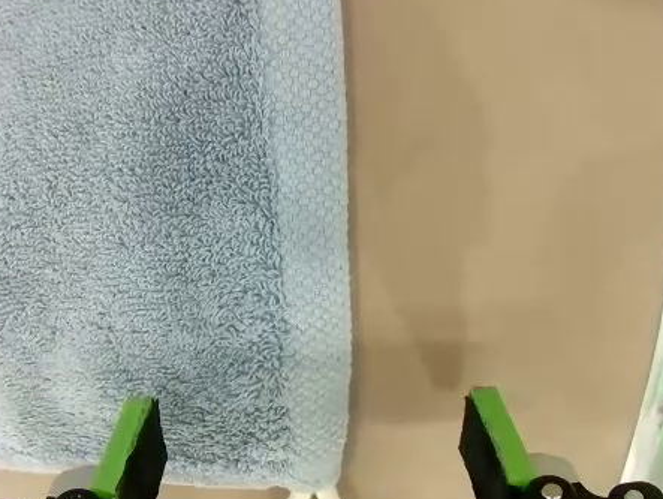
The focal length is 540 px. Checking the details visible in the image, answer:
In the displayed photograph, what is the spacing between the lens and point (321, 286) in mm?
140

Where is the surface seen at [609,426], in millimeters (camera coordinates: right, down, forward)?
(97, 60, 164)

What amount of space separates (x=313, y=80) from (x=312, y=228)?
36mm

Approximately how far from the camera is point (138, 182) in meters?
0.127

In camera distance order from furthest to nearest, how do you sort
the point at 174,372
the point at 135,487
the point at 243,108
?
1. the point at 174,372
2. the point at 243,108
3. the point at 135,487

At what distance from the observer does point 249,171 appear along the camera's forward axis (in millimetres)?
129

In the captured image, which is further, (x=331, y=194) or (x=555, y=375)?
(x=555, y=375)

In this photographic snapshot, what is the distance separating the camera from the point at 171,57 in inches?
4.65

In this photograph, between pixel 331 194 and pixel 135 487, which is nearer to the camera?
pixel 135 487

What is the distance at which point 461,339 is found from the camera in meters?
0.148

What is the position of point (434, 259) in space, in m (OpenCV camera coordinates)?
(0.027, 0.003, 0.140)

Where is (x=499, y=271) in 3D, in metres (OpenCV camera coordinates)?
(0.045, 0.006, 0.142)

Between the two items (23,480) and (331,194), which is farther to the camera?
(23,480)

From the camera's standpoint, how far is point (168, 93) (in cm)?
12.1

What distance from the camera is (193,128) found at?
0.408ft

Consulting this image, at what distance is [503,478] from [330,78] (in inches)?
3.77

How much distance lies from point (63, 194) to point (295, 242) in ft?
0.203

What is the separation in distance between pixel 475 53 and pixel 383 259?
2.23 inches

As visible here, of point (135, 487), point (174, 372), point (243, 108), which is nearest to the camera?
point (135, 487)

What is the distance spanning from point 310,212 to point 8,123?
8.2 cm

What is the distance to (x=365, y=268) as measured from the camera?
13.9 centimetres

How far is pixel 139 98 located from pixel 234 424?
0.311 feet

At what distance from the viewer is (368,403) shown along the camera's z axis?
0.154 metres
